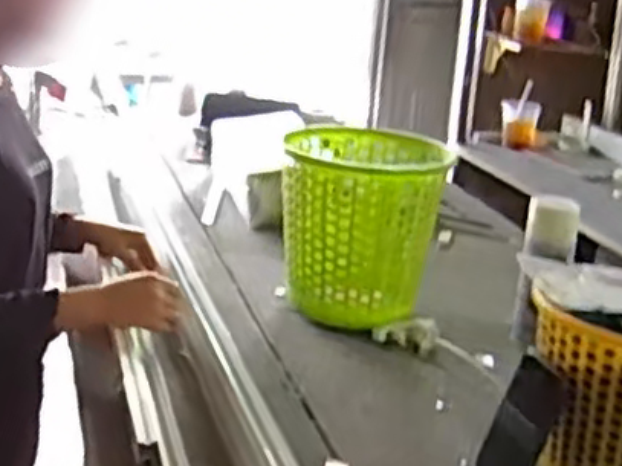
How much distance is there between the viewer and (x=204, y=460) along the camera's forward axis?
1.040m

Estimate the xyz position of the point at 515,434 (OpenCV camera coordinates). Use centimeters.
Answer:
(21.3, 21.1, 105.6)

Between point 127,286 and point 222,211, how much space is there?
0.718 metres

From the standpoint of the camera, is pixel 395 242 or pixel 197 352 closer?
pixel 197 352

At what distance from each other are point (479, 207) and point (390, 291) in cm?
62.1

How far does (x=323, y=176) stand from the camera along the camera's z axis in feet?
4.581

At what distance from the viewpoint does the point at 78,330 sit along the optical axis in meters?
1.299

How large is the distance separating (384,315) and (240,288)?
26.7cm

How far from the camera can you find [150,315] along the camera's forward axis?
1.288 meters

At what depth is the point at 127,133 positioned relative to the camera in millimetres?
2535

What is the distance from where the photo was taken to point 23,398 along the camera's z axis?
1527 millimetres

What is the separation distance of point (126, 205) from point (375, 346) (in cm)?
74.1

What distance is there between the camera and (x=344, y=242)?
1391 millimetres

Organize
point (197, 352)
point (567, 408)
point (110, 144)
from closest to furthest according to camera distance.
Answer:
point (567, 408), point (197, 352), point (110, 144)

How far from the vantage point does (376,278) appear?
1410mm

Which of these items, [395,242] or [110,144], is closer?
[395,242]

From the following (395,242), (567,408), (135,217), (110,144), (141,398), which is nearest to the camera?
(567,408)

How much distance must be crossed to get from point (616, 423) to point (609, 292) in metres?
0.159

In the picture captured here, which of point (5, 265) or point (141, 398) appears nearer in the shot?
point (141, 398)

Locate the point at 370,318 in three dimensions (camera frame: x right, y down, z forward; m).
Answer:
(0.085, 0.124, 1.426)

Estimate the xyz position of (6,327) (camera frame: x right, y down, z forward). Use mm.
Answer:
(-466, 146, 1442)

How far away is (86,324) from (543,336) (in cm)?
59.3

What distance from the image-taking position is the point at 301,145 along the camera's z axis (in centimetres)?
150.4
